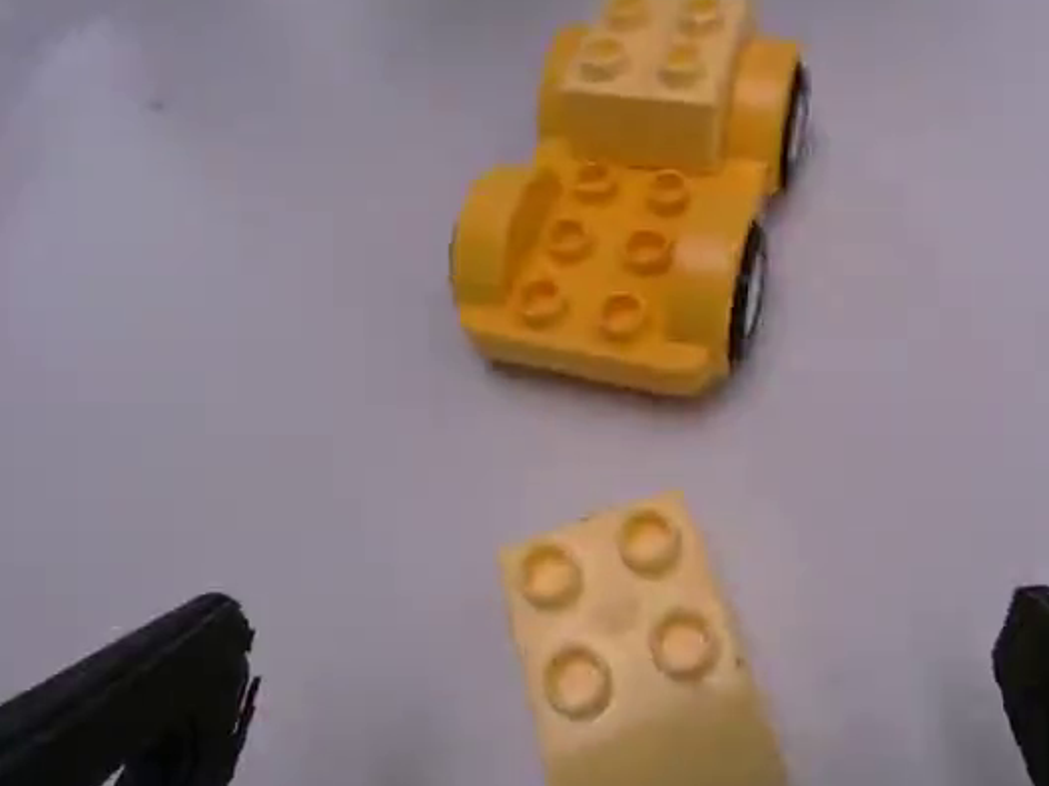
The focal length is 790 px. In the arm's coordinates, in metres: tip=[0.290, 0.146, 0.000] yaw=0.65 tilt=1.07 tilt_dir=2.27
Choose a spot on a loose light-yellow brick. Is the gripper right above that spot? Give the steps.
Loose light-yellow brick: at (631, 641)
Where the gripper would land: (643, 672)
Offset right in the image ≈ -0.001 m
Offset up in the image ≈ 0.005 m
Image right, in the arm's axes = (cos(yaw), sin(yaw)) = (cos(0.65), sin(0.65)) = (0.796, 0.605)
Image up, in the arm's axes = (-sin(yaw), cos(yaw)) = (-0.605, 0.796)
Move = offset right × image right + offset up × image up = -0.001 × (0.796, 0.605) + 0.005 × (-0.605, 0.796) = (-0.004, 0.003) m
Goal = tip + move = (0.290, 0.146) + (-0.004, 0.003) = (0.286, 0.149) m
Distance to move = √((-0.004)² + 0.003²) = 0.005 m
Lined up (within 0.02 m)? 0.005 < 0.02, so yes
